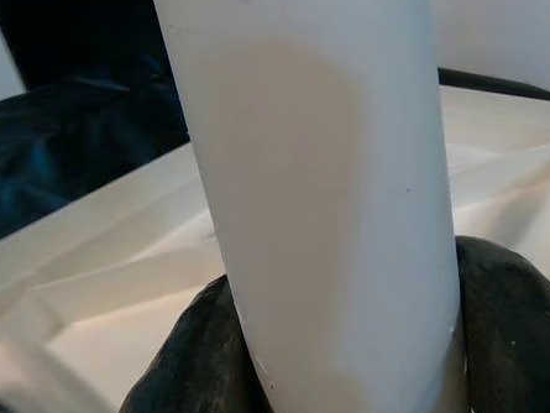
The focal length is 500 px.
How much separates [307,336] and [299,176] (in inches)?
0.84

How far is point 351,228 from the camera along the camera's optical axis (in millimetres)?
62

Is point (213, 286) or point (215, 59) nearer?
point (215, 59)

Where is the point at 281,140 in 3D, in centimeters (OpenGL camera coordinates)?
(0.1, 0.8, -6.0)

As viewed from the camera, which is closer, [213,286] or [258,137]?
[258,137]

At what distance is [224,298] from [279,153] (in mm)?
28

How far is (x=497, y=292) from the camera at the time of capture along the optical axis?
68mm

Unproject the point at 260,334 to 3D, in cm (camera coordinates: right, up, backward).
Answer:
(-0.2, -1.8, -6.9)

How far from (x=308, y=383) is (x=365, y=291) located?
16mm

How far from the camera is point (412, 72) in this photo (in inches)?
2.44

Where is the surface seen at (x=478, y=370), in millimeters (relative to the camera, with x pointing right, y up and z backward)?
(29, -24, -70)

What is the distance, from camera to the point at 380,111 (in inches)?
2.37

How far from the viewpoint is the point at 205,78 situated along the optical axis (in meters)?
0.06

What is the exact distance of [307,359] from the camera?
0.07 m

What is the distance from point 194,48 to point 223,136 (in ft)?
0.04

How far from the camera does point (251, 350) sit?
7.2 cm

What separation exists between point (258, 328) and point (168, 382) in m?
0.01

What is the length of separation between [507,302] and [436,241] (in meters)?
0.01

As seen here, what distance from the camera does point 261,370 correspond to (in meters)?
0.07

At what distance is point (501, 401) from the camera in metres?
0.06
